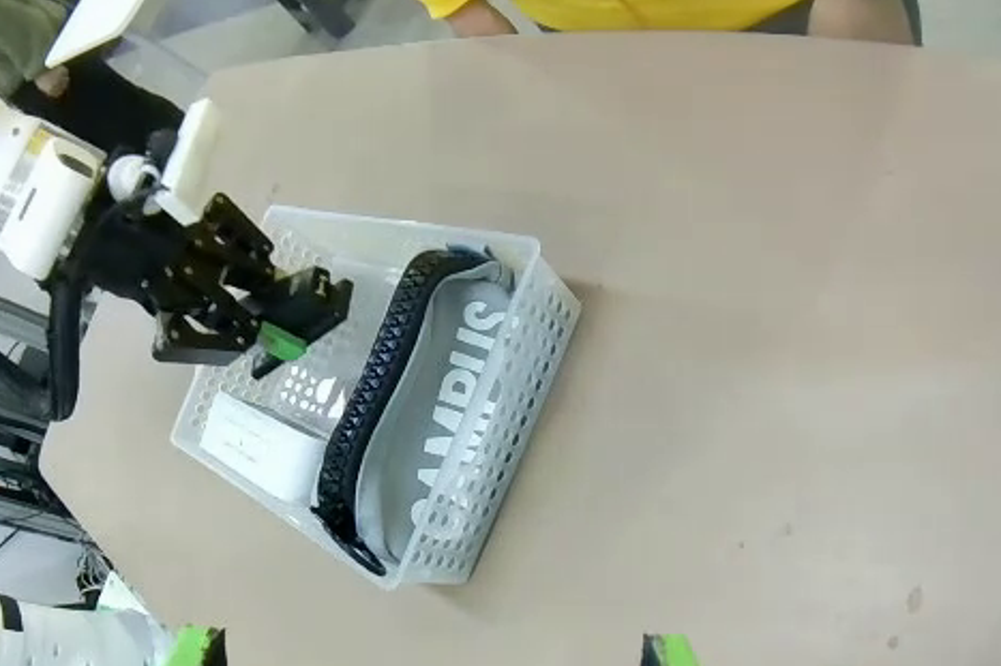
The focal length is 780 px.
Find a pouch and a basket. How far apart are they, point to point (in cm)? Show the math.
Pouch: pixel (449, 405), depth: about 45.1 cm
Basket: pixel (532, 380), depth: about 46.1 cm
Offset across the image: about 5.4 cm
Depth offset = 46.1 - 45.1 = 1.0 cm
Straight-line distance = sqrt(offset across the image^2 + depth offset^2) = sqrt(5.4^2 + 1.0^2) = 5.5 cm
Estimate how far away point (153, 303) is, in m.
0.476
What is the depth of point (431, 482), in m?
0.444
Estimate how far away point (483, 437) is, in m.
0.443
